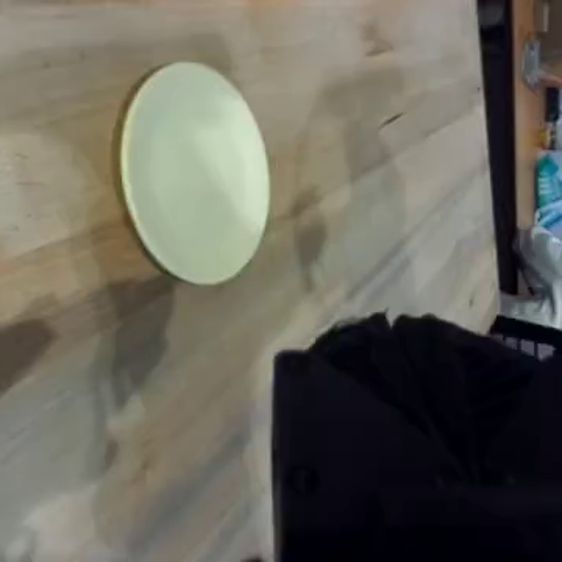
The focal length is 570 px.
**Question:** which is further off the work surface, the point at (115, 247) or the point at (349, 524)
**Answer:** the point at (349, 524)

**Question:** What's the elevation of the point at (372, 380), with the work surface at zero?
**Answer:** 154mm

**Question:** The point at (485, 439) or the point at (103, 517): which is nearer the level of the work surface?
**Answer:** the point at (103, 517)

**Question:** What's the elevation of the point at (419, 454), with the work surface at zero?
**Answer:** 170mm

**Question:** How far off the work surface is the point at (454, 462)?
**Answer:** 176mm

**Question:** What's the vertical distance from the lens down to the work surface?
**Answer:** 206mm

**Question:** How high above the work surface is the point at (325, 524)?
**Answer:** 162mm

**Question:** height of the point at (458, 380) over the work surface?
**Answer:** 170mm

